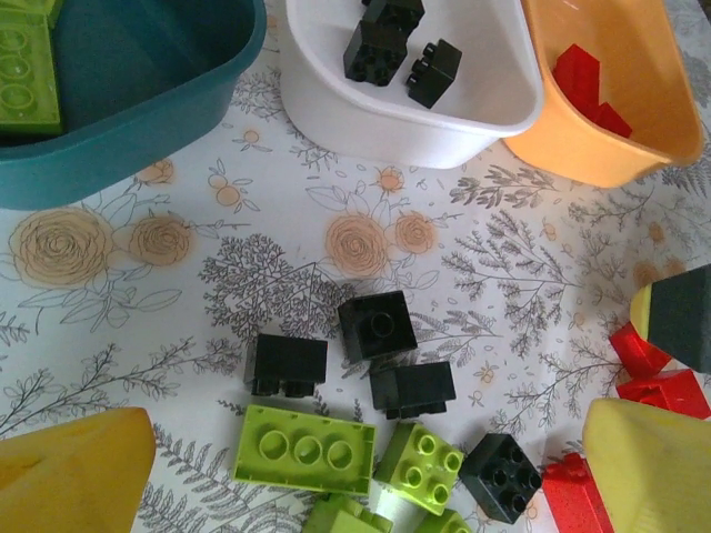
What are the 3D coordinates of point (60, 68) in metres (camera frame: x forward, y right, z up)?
(0.219, -0.153, 0.102)

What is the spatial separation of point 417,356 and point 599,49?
0.382 metres

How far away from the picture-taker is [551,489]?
0.810 feet

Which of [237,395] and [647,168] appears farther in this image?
[647,168]

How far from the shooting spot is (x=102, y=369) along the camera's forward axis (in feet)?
0.614

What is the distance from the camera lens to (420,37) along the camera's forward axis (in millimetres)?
336

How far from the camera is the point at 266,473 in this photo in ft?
0.625

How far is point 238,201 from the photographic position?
23.7cm

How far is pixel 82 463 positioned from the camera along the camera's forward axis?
0.240 ft

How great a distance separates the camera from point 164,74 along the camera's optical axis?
23.9 cm

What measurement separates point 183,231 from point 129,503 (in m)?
0.155

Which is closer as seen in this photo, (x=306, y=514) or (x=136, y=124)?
(x=136, y=124)

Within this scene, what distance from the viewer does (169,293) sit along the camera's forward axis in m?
0.208

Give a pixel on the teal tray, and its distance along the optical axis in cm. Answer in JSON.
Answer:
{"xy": [134, 144], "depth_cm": 18.3}

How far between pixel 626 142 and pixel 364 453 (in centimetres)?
25.7

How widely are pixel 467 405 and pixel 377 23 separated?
9.55 inches

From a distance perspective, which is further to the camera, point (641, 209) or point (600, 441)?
point (641, 209)

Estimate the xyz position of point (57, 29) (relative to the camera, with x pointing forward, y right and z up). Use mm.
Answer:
(225, -159, 125)
